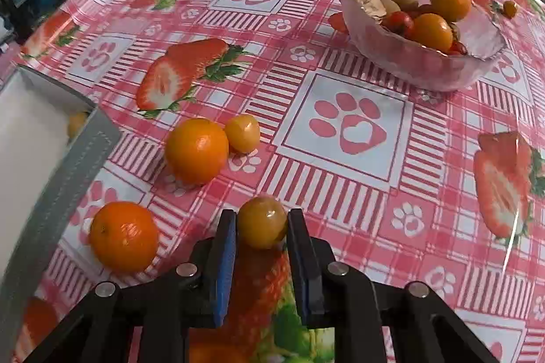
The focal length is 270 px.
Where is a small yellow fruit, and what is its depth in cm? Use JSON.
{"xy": [243, 128], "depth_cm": 14.5}
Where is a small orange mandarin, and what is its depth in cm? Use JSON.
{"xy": [123, 235], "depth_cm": 11.0}
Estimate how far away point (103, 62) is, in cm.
22.8
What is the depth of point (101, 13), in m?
0.287
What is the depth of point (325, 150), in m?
0.150
